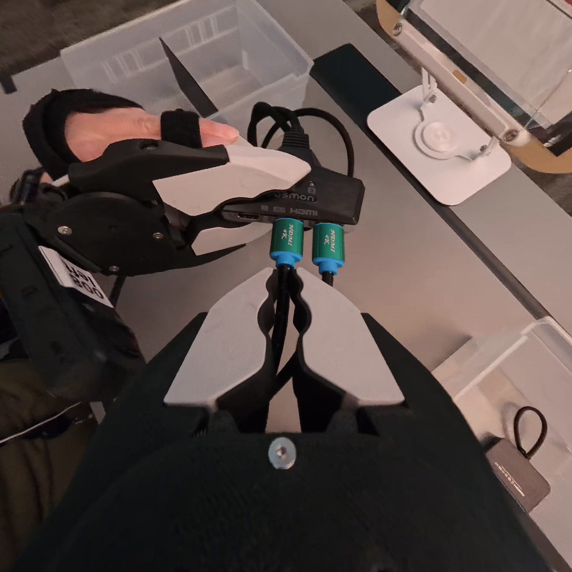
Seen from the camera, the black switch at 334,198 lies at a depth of 154 millimetres.
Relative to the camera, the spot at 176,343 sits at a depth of 82 millimetres.
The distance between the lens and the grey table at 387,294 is 358 millimetres.
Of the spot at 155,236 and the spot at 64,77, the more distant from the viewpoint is the spot at 64,77.
